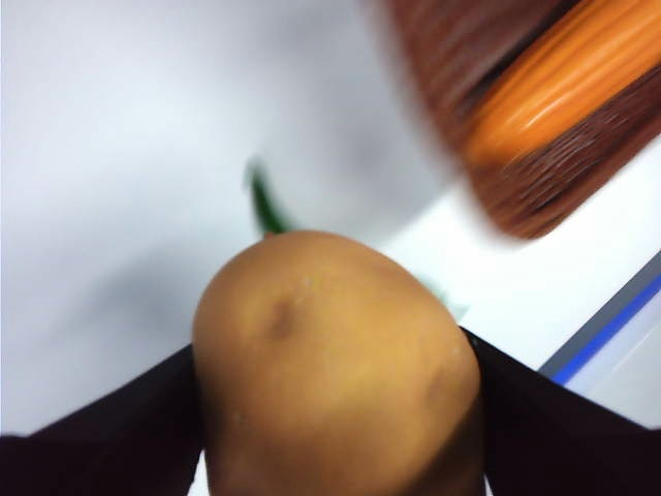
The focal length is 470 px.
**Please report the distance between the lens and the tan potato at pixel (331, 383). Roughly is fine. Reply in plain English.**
Approximately 88 mm.

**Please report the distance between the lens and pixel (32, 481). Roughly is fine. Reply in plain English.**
Approximately 60 mm.

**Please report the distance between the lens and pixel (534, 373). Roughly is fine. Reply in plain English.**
Approximately 102 mm.

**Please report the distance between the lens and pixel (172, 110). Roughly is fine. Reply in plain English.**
Approximately 305 mm.

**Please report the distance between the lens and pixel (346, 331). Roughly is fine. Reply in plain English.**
Approximately 92 mm.

